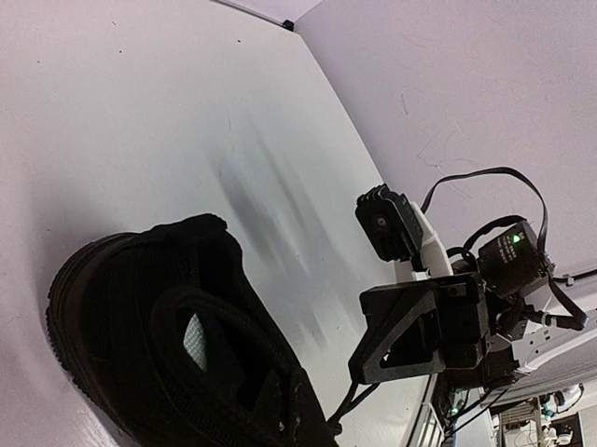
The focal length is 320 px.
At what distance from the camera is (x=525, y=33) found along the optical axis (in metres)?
0.41

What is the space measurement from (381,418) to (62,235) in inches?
14.84

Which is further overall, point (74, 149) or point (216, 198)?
point (216, 198)

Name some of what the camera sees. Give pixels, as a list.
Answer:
- lace (347,399)

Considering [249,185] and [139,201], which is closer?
[139,201]

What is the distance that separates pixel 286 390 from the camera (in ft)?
0.42

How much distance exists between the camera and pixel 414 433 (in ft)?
1.18

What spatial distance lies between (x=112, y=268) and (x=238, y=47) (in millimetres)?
388

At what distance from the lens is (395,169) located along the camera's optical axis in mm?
633

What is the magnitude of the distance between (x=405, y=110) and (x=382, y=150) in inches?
3.82

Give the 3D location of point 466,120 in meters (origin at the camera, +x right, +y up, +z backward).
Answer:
(0.339, 0.187, -0.529)

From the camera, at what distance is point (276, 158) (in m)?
0.36

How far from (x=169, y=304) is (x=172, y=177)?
167mm

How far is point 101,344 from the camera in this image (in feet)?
0.34

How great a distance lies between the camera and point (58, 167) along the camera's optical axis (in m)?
0.17

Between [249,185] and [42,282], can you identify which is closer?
[42,282]

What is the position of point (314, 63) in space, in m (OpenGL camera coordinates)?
(0.050, 0.318, -0.603)

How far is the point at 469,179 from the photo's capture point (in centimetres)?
55.6
